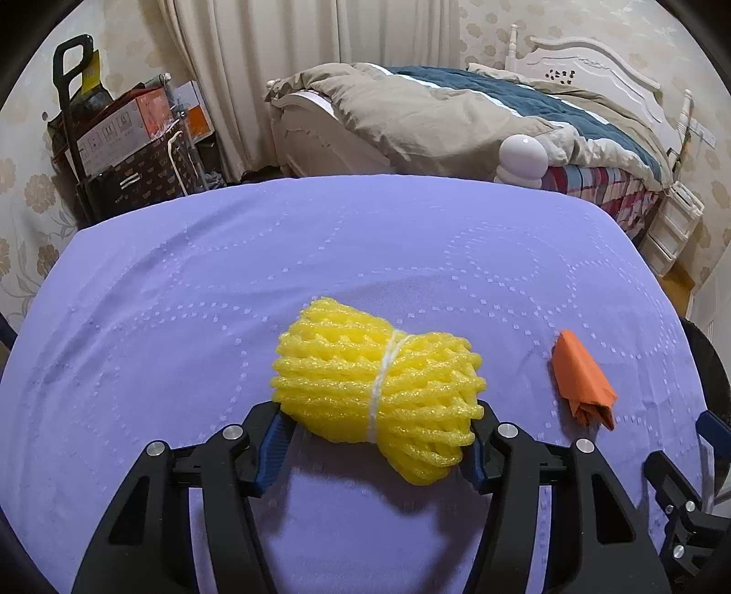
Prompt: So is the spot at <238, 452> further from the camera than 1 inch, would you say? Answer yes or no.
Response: Yes

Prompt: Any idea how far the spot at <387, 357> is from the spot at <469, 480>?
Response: 1.8 inches

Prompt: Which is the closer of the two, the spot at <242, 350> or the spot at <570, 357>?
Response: The spot at <570, 357>

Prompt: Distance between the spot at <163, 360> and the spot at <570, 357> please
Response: 8.8 inches

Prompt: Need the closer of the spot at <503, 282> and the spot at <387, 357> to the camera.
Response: The spot at <387, 357>

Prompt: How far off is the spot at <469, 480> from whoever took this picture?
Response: 2.7 inches

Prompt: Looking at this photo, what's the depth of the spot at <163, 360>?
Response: 5.3 inches

